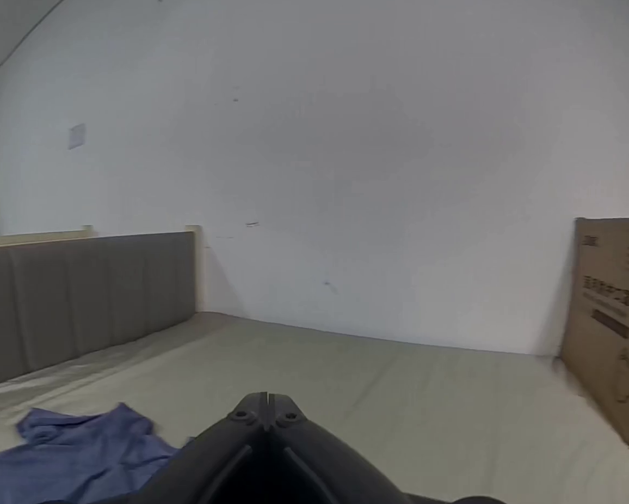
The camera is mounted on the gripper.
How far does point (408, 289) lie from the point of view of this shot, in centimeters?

The camera is 108.5 cm from point (408, 289).

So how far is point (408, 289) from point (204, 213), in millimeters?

Best guess: 912 mm.

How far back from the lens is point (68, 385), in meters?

About 0.539 m.

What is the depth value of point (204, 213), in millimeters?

The depth is 1313 mm.

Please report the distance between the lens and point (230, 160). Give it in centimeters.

Close to 125.4 cm.

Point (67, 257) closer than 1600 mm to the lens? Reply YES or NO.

YES

